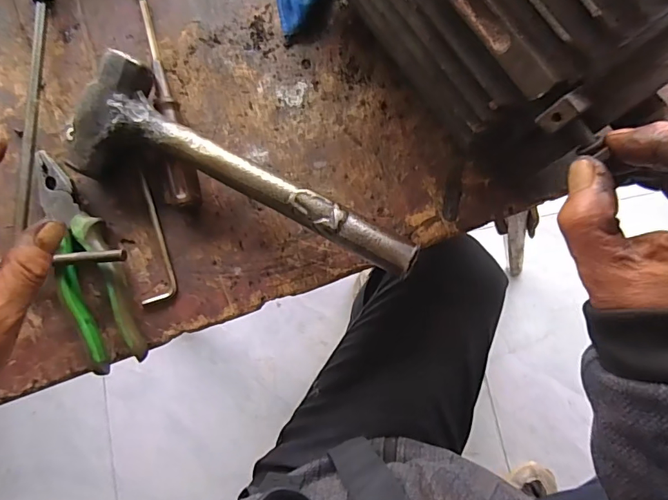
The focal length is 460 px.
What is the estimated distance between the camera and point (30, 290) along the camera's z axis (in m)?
0.27

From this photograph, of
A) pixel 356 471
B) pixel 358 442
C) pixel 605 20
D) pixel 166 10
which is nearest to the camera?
pixel 605 20

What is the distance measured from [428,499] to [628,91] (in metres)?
0.28

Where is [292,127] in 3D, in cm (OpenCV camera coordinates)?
(-3.7, -10.9, 40.3)

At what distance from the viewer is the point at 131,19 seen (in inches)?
16.79

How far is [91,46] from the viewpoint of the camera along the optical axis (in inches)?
16.72

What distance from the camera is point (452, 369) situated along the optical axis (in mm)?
443

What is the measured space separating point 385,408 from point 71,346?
0.910ft

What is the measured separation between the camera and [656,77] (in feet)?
0.72

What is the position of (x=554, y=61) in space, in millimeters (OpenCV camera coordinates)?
(112, -96, 232)

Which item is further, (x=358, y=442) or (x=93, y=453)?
(x=93, y=453)

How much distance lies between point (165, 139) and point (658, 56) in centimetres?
32.1

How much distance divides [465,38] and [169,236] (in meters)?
0.28

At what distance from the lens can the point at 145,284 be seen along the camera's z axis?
0.39 metres

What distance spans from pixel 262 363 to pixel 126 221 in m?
0.64

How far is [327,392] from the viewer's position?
460 mm

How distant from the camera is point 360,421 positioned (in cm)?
41.1

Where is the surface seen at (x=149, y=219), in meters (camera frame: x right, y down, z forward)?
(-0.162, -0.027, 0.400)

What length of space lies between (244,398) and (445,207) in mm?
747

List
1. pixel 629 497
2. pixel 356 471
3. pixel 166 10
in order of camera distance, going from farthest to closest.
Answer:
pixel 166 10 > pixel 356 471 > pixel 629 497

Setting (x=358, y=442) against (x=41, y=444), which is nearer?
(x=358, y=442)

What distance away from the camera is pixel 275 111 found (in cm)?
40.7

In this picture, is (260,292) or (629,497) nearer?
(629,497)
